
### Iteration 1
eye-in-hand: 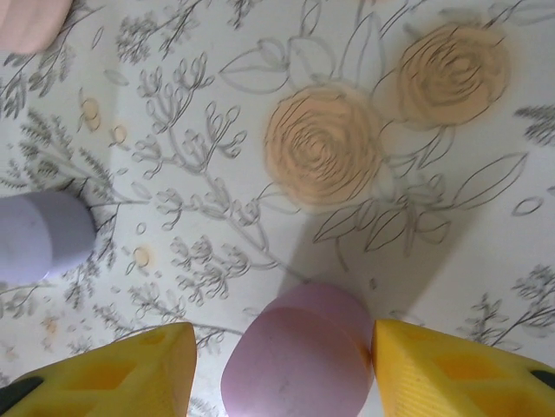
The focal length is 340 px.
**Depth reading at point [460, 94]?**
3.5 inches

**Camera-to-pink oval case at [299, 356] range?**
3.7 inches


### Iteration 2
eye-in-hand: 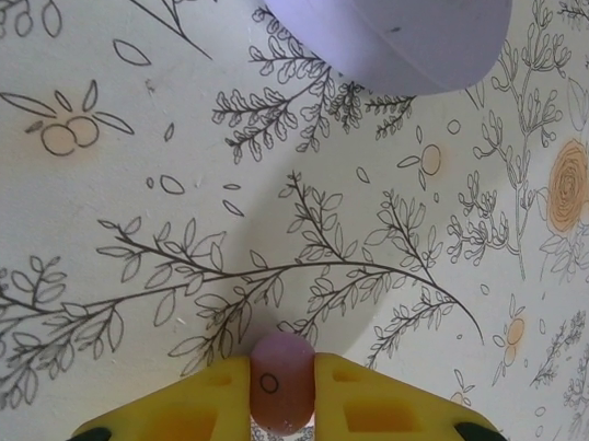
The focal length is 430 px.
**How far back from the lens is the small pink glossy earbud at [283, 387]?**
3.4 inches

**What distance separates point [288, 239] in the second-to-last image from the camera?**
4.7 inches

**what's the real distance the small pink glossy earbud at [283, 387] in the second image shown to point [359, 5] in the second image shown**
2.9 inches

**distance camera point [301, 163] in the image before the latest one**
4.4 inches

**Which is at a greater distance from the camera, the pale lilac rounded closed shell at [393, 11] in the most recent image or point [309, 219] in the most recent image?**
point [309, 219] in the most recent image

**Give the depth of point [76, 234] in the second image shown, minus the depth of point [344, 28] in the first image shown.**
-1.1 inches

